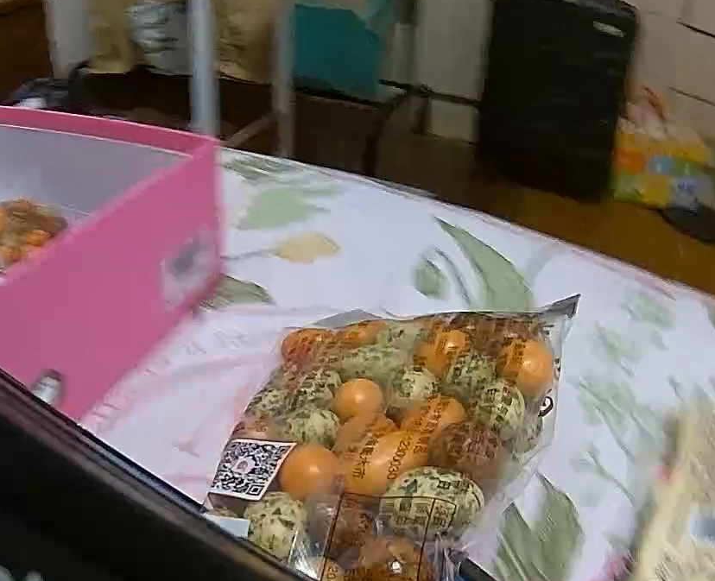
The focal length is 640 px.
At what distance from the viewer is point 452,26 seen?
1.584 meters

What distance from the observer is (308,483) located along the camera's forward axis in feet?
0.413

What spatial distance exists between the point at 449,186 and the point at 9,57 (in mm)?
1039

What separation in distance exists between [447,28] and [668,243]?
76.8 centimetres

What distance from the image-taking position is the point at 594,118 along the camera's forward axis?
56.81 inches

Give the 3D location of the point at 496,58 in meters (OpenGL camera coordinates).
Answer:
(0.336, 0.560, -1.446)

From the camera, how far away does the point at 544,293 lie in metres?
0.460

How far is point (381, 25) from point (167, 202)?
1352 millimetres

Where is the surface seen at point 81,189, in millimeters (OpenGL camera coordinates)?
(-199, 81, -442)

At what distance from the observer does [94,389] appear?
1.022 feet

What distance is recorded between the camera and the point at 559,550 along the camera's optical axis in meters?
0.282

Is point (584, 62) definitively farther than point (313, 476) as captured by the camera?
Yes

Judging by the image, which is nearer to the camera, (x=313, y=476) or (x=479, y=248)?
(x=313, y=476)

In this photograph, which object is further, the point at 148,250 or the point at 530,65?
the point at 530,65

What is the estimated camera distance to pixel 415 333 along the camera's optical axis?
0.521 ft

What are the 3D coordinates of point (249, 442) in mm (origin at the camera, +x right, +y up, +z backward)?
(-24, -34, -139)

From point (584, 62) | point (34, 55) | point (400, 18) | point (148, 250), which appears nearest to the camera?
point (148, 250)

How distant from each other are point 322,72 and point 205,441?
4.314 ft

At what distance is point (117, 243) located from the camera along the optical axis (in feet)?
0.986

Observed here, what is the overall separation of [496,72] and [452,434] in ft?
4.866

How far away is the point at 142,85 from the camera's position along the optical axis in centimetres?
174.7

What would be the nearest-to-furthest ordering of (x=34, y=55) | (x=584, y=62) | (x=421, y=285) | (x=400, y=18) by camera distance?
(x=421, y=285) < (x=34, y=55) < (x=584, y=62) < (x=400, y=18)

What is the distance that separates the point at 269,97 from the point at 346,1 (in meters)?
0.444
